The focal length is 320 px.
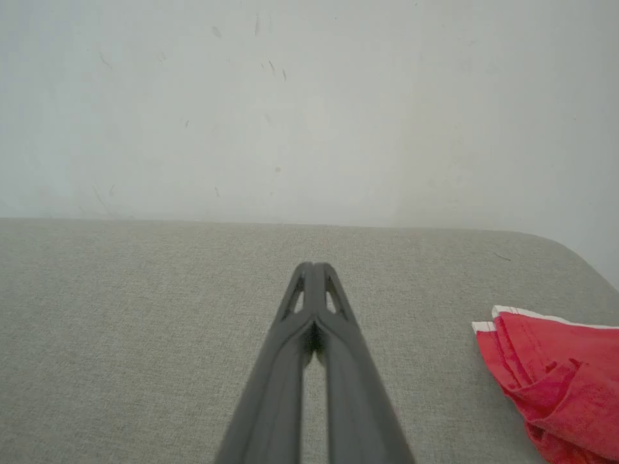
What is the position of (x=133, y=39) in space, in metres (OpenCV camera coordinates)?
(-0.278, -0.304, 0.498)

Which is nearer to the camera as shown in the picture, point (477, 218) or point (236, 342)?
point (236, 342)

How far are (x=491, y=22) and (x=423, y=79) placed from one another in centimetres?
11.0

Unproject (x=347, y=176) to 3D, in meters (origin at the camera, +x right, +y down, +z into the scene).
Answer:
(0.068, -0.098, 0.568)

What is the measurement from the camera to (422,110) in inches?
19.38

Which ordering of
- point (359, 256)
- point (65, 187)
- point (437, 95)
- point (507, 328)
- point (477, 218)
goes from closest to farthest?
point (507, 328)
point (359, 256)
point (437, 95)
point (477, 218)
point (65, 187)

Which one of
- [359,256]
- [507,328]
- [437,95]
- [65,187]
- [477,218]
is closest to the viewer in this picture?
[507,328]

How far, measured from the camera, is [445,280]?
347 mm

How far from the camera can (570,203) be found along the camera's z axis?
0.535 metres

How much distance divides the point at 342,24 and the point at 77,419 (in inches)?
20.69

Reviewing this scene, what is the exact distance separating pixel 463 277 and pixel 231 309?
0.251 m

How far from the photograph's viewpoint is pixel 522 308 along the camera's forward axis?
1.008ft

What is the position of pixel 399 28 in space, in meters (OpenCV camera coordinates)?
(0.126, -0.285, 0.439)

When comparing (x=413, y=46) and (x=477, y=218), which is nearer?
(x=413, y=46)

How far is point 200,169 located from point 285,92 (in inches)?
8.63

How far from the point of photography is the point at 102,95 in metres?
0.554

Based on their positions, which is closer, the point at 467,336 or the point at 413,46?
the point at 467,336

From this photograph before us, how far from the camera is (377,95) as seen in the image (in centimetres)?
49.0

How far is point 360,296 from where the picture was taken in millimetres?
321

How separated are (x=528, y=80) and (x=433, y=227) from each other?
0.891ft

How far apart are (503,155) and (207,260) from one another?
0.482 m

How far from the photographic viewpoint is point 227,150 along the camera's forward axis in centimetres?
57.5

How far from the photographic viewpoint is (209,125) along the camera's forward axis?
0.555 m
